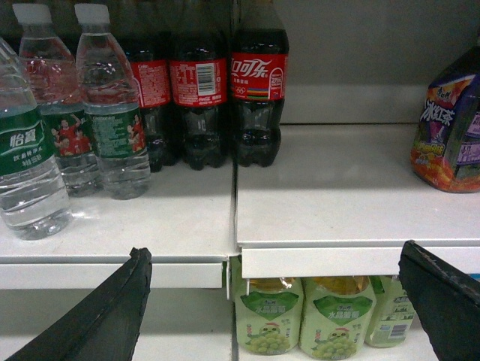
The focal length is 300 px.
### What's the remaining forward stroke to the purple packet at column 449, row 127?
Approx. 10.9 inches

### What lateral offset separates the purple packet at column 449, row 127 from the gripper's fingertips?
Right: 9.2 inches

